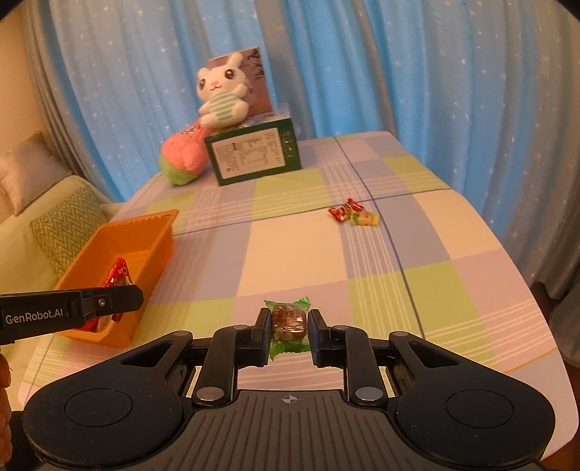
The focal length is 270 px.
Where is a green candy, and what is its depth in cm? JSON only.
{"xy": [289, 319], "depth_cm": 13.1}
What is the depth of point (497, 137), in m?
0.671
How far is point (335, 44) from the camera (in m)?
0.670
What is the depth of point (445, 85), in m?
0.617
